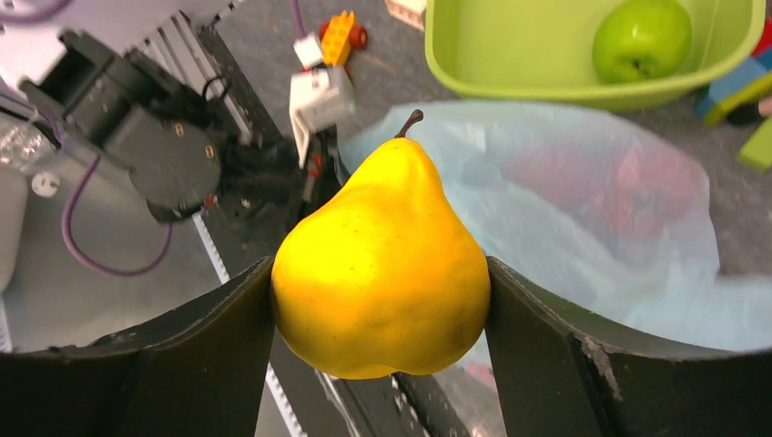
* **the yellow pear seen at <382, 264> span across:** 0.065 m
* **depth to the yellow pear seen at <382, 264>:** 0.109 m
